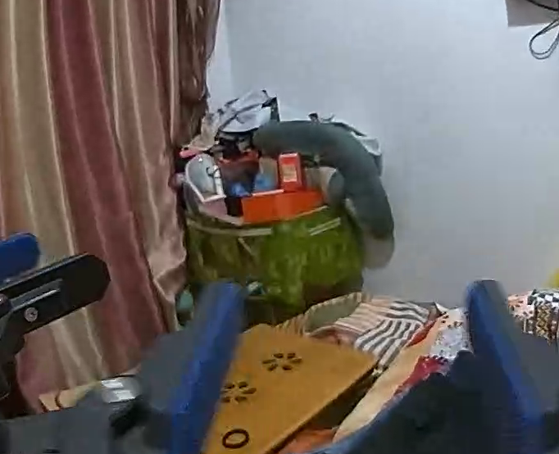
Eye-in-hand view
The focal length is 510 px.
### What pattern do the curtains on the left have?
The curtains have vertical stripes in reddish-pink and beige tones.

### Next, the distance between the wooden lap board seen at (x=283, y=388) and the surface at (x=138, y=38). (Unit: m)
1.59m

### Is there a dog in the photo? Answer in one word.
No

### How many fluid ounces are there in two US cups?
There are 16 US fluid ounces in two US cups.

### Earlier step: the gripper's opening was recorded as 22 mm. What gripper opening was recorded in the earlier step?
22 mm

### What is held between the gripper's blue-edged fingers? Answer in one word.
Nothing

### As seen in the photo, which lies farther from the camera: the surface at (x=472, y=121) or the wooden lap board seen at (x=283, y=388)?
the surface at (x=472, y=121)

